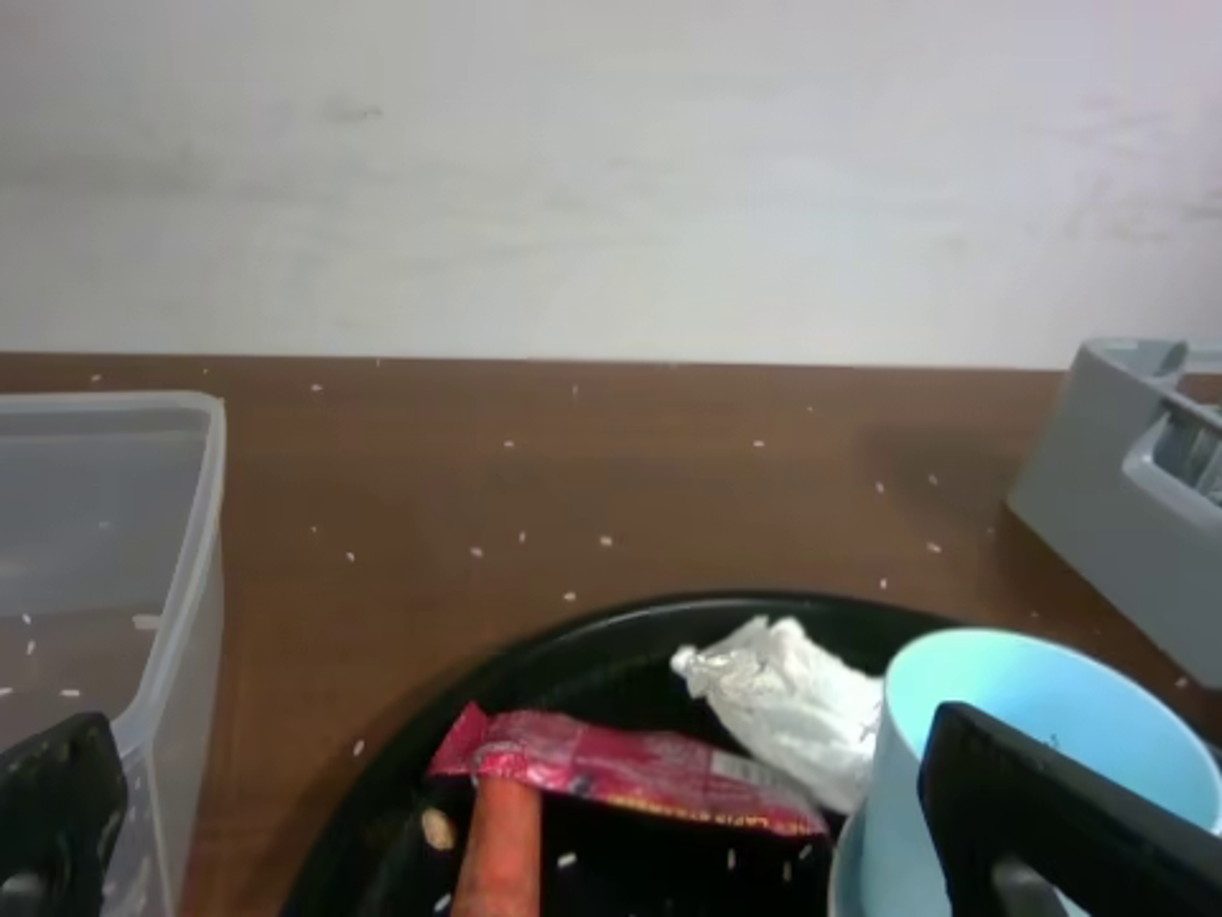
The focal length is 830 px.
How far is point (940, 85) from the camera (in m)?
0.569
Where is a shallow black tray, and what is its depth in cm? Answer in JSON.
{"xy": [591, 673], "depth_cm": 33.7}
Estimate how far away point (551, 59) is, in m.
0.536
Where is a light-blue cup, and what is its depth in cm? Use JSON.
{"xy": [1011, 673], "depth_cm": 23.5}
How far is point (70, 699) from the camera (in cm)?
31.5
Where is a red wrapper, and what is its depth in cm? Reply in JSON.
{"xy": [647, 773], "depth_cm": 26.4}
